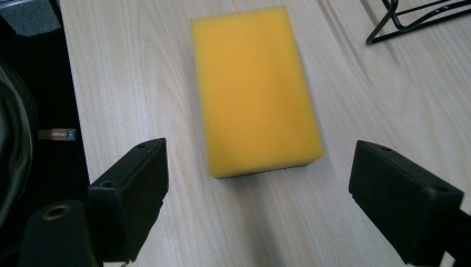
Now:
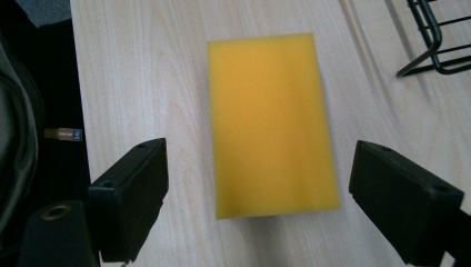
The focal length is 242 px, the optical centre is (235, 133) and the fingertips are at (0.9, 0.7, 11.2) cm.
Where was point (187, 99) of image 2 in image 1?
[175, 79]
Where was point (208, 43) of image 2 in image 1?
[190, 21]
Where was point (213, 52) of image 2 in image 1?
[196, 29]
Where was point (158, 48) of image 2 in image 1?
[145, 36]
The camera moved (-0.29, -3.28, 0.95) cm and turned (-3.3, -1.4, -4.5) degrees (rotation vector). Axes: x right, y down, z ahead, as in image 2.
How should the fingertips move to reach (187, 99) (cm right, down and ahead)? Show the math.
In image 1: (175, 79)
Lens distortion: small
Without the rotation = (175, 79) rotated by (3.3, 1.4, 4.5) degrees = (185, 60)
Disparity in y = 60 - 99 = -39 px
Pixels from centre = 60 - 133 = -73 px
Depth = (focal length * move down - pixels from centre * move ahead) / disparity = (242 * (-3.28) - (-73) * 0.95) / (-39) = (-793.76 - (-69.35)) / (-39) = -724.41 / (-39) = 18.6 cm
Right of the camera = (x - centre x) * depth / focal length = (187 - 235) * 18.6 / 242 = -3.7 cm
Down from the camera = (y - centre y) * depth / focal length = (99 - 133) * 18.6 / 242 = -2.6 cm
From the fingertips = (right, down, depth) - fingertips = (-3.7, -2.6, 18.6) - (0.9, 0.7, 11.2) = (-4.6, -3.3, 7.4) cm
Would the fingertips close on that exact spot? no
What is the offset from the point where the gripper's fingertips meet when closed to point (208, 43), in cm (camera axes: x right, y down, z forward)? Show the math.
In image 1: (190, 21)
Lens distortion: small
Without the rotation = (190, 21) rotated by (3.3, 1.4, 4.5) degrees = (205, 1)
Disparity in y = 1 - 43 = -42 px
Pixels from centre = 1 - 133 = -132 px
Depth = (focal length * move down - pixels from centre * move ahead) / disparity = (242 * (-3.28) - (-132) * 0.95) / (-42) = (-793.76 - (-125.4)) / (-42) = -668.36 / (-42) = 15.9 cm
Right of the camera = (x - centre x) * depth / focal length = (208 - 235) * 15.9 / 242 = -1.8 cm
Down from the camera = (y - centre y) * depth / focal length = (43 - 133) * 15.9 / 242 = -5.9 cm
From the fingertips = (right, down, depth) - fingertips = (-1.8, -5.9, 15.9) - (0.9, 0.7, 11.2) = (-2.7, -6.6, 4.7) cm
Would the fingertips close on that exact spot? no
